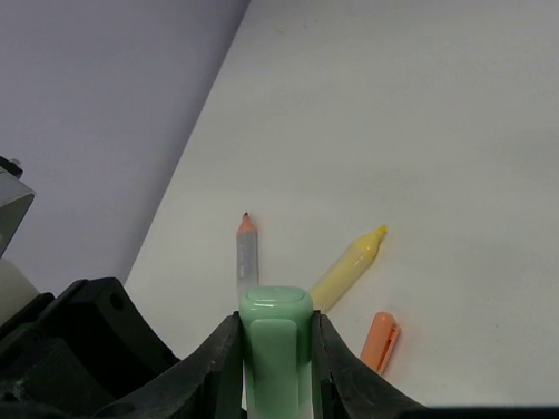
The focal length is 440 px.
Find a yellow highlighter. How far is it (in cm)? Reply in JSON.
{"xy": [347, 268], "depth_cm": 34.5}
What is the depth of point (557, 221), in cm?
25.5
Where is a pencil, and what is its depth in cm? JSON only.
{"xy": [246, 251], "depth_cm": 44.9}
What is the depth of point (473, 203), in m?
0.296
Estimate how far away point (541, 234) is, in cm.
25.9
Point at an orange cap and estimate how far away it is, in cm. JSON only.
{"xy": [380, 340], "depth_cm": 29.3}
